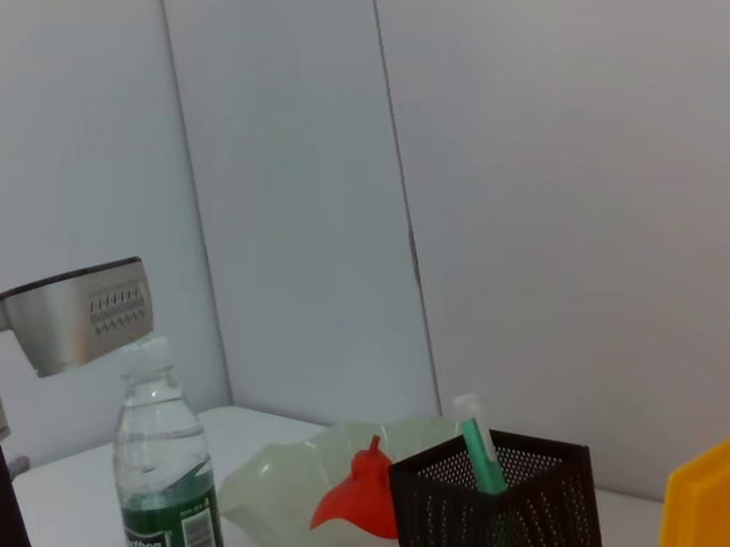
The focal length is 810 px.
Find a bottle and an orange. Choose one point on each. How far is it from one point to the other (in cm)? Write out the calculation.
Bottle: pixel (161, 467), depth ≈ 49.2 cm
Orange: pixel (356, 500), depth ≈ 52.0 cm
Offset in the image plane ≈ 12.2 cm
Depth offset = 52.0 - 49.2 = 2.8 cm
Straight-line distance = √(offset in the image plane² + depth offset²) = √(12.2² + 2.8²) = 12.5 cm
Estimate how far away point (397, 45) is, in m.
0.707
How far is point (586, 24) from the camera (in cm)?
55.9
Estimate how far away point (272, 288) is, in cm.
93.9
